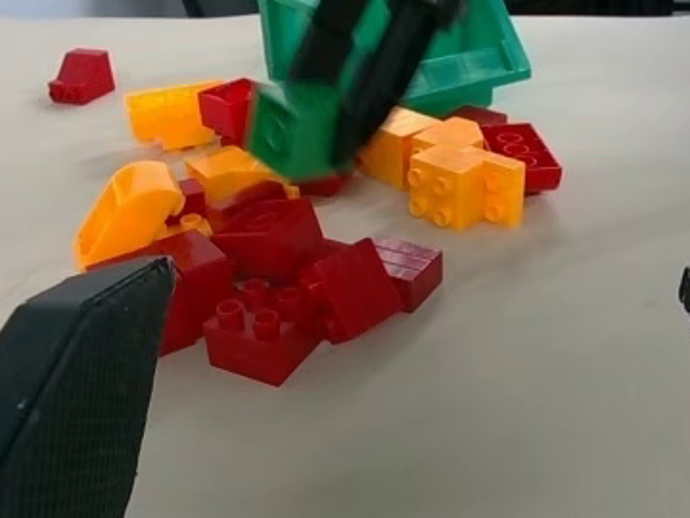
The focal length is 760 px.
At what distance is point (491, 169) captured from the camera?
0.351 metres

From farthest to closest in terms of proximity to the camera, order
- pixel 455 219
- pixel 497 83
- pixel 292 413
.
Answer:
pixel 497 83 → pixel 455 219 → pixel 292 413

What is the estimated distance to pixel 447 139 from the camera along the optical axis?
1.244 feet

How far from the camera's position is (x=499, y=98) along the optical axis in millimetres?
550

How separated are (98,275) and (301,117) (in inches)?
9.24

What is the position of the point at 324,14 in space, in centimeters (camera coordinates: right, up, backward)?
(-0.8, 10.5, -32.2)

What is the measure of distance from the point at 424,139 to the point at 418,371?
0.148 metres

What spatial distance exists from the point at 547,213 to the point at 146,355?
1.005ft

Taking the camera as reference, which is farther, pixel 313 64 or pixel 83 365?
pixel 313 64

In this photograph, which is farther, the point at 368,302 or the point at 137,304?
the point at 368,302

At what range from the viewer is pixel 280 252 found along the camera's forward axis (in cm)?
29.8

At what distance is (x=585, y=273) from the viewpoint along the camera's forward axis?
32.2cm

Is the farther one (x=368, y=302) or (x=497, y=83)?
(x=497, y=83)

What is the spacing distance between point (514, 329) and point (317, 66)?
5.64 inches

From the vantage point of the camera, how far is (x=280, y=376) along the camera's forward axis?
27.2 centimetres

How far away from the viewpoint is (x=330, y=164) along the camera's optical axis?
341 mm

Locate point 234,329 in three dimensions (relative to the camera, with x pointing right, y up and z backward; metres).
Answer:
(-0.039, -0.025, -0.273)

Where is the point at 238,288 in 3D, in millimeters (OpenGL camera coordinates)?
(-42, -12, -302)

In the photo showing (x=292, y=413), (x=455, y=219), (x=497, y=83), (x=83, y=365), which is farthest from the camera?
(x=497, y=83)

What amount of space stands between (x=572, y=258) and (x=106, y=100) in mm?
401

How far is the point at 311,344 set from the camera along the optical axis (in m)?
0.288

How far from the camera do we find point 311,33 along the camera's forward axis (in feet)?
1.084

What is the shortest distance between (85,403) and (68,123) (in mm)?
514
